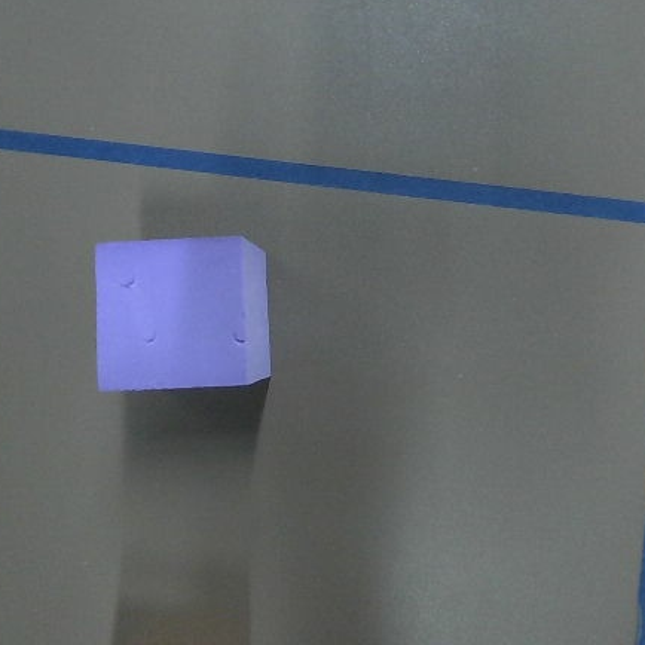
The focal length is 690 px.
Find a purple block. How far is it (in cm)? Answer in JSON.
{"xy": [180, 302], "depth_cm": 27.5}
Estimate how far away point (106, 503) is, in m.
0.333
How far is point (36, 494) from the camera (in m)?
0.335
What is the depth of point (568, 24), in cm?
33.4
